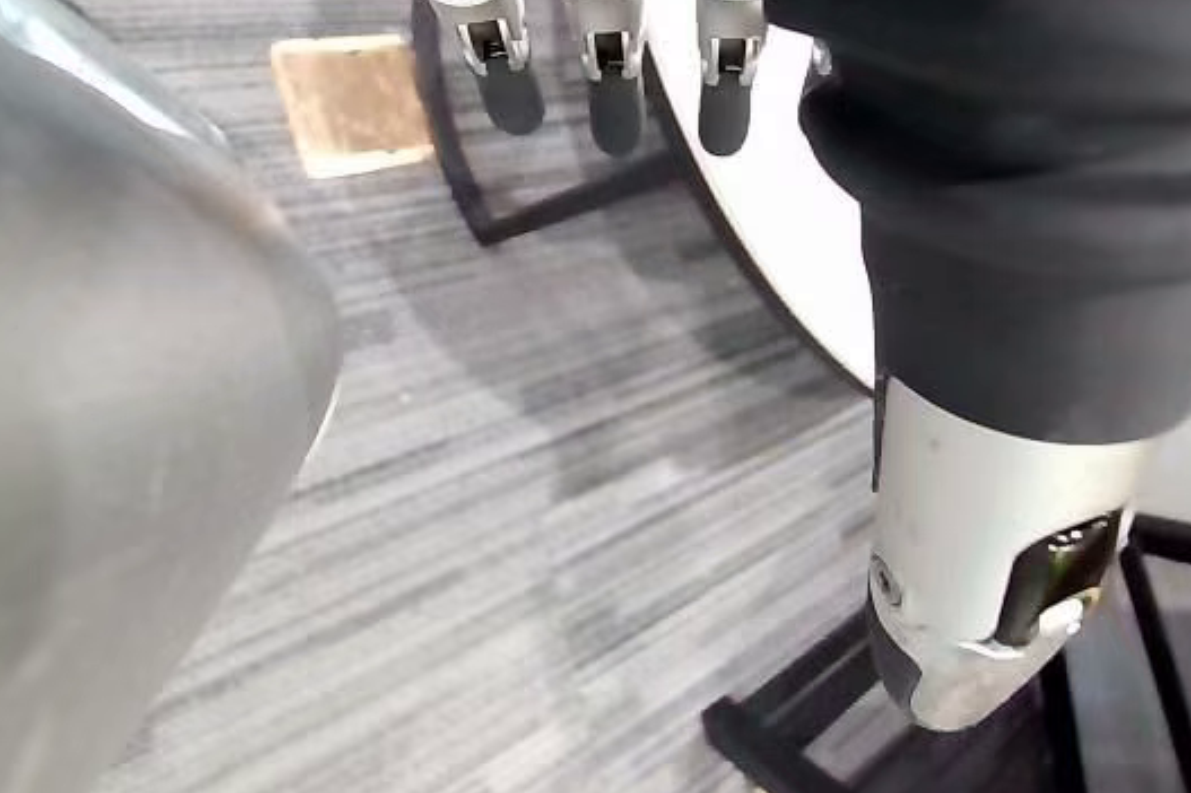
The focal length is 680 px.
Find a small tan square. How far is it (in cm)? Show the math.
Position in the image: (349, 96)
Opposite edges: (337, 36), (365, 171)
Size in the image = √((365 − 337)² + (171 − 36)²) = 138 px
Actual size ≈ 10.3 cm
Depth = focal length × actual size ÷ size in the image = 680 × 10.3 ÷ 138 = 50.8 cm
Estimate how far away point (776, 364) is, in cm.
69.8
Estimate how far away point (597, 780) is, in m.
0.575
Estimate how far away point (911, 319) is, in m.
0.070
